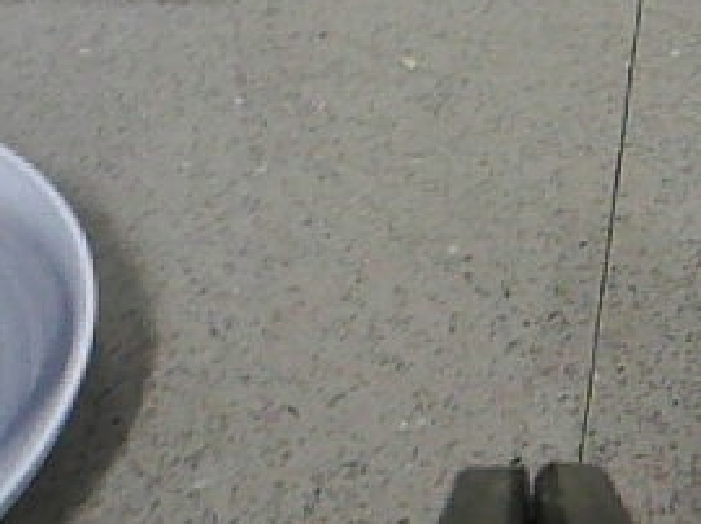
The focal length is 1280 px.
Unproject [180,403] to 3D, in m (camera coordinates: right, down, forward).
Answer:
(-0.049, 0.041, 0.386)

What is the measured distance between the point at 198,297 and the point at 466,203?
0.098 metres

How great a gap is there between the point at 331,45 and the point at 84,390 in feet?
0.643

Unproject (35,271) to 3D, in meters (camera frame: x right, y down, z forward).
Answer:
(-0.093, 0.003, 0.403)

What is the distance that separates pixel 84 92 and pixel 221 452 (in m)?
0.187

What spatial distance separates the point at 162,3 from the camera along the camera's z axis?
1.801ft

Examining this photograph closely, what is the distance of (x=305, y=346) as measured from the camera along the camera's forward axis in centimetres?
40.1

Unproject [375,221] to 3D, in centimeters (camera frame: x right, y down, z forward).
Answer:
(0.8, -1.4, 44.3)

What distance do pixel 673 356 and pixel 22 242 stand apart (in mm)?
204

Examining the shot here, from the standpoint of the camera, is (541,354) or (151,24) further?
(151,24)

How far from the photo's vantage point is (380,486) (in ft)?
1.185

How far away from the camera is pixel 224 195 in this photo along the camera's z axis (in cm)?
45.5

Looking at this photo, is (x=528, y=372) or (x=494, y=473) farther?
(x=528, y=372)

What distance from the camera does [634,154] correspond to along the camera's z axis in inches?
18.45

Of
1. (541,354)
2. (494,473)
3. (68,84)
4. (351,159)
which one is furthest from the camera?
(68,84)

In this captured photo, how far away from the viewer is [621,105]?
19.37 inches

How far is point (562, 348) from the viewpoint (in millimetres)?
398

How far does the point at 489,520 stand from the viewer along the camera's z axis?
102 mm

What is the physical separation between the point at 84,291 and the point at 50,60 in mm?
165

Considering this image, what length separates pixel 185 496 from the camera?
1.184ft

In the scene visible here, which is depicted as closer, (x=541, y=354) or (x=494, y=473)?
(x=494, y=473)

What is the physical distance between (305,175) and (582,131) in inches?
4.21

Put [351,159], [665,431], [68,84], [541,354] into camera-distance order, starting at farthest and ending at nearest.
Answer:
[68,84], [351,159], [541,354], [665,431]
